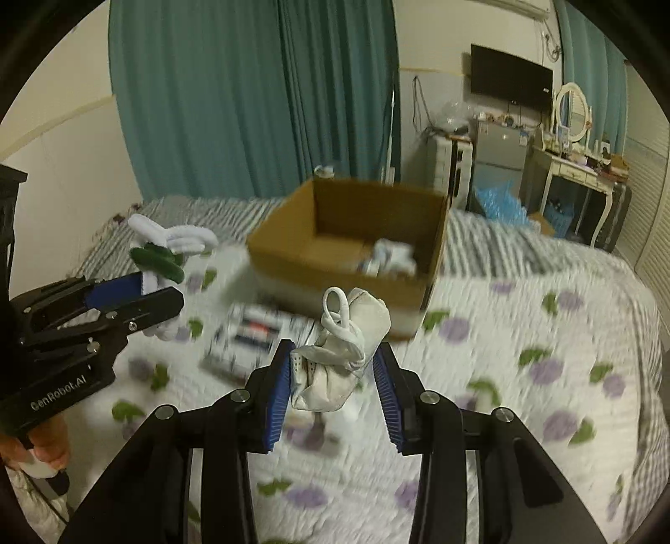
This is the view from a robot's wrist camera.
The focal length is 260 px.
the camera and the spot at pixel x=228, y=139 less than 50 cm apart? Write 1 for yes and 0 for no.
0

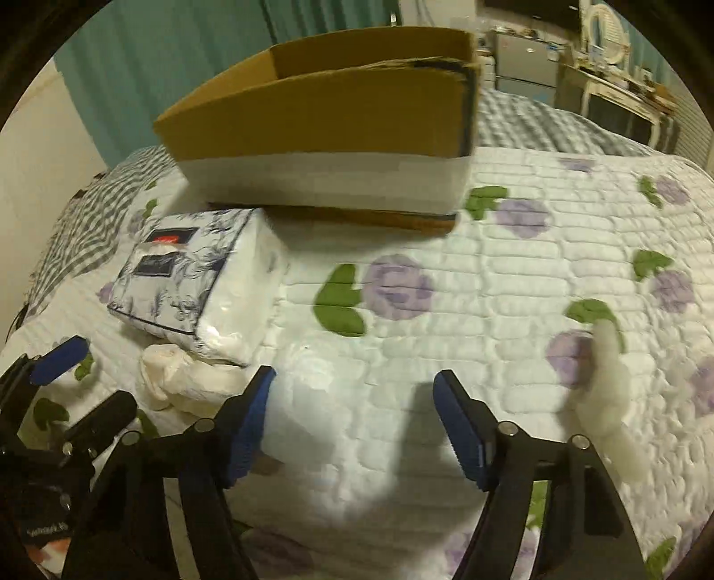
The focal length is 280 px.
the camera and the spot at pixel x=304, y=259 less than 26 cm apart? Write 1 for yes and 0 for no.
1

